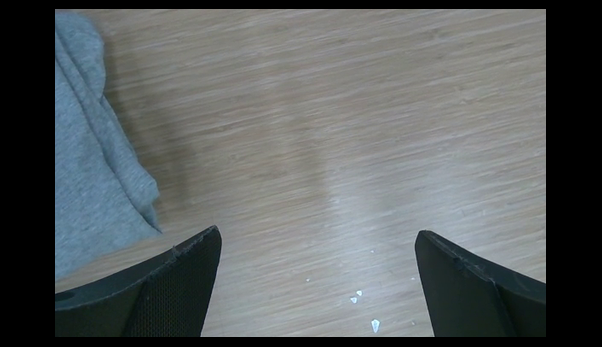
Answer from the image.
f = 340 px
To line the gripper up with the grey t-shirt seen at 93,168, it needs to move 18.8cm to the left.
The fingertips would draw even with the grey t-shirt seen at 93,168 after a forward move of 11.0cm.
